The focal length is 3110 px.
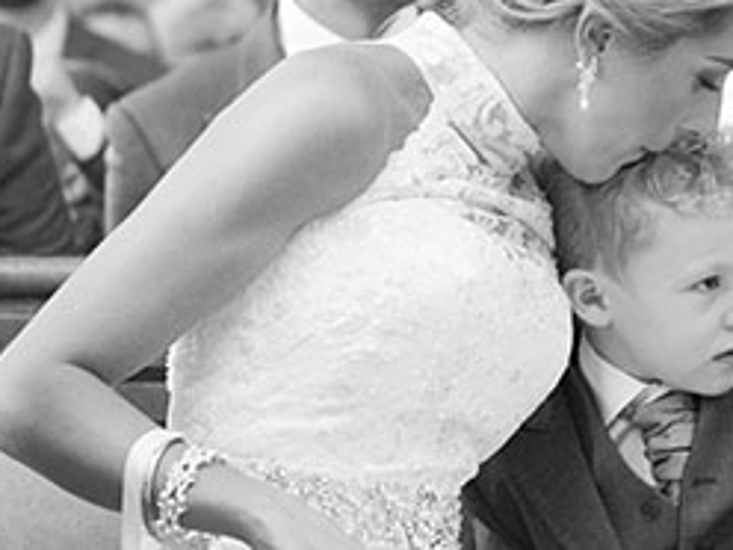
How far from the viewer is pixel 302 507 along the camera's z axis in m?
2.50

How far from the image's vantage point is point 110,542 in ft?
10.6

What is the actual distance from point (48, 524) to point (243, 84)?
1629 mm

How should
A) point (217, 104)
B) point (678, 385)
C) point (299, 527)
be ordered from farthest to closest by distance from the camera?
point (217, 104) → point (678, 385) → point (299, 527)

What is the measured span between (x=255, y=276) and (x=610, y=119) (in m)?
0.36

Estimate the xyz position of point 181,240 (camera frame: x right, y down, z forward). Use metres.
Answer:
(-0.15, -0.03, 2.58)

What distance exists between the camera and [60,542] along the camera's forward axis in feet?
10.6

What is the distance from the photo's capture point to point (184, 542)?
2732 mm

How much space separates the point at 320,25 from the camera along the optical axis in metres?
4.82

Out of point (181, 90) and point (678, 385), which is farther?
point (181, 90)

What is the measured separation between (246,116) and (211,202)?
9 cm

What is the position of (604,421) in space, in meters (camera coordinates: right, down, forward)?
(0.24, 0.15, 3.12)

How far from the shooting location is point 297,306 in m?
2.67

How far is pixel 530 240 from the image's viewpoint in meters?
2.86

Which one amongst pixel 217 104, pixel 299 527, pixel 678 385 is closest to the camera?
pixel 299 527

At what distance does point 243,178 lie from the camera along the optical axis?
8.51 feet

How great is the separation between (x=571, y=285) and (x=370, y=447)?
384 mm

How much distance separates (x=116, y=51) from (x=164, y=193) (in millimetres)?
4096

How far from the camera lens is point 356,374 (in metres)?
2.68

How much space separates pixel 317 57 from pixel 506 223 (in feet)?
0.78

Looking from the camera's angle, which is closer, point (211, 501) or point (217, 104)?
point (211, 501)

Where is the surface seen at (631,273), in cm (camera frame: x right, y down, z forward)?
(26, 0, 300)

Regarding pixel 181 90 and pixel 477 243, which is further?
pixel 181 90
